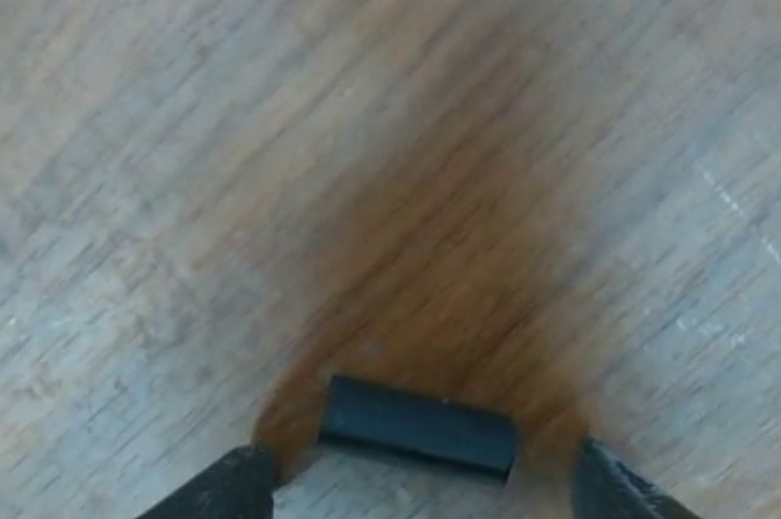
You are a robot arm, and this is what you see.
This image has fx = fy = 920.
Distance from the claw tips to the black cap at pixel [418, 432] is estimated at 0.3 in.
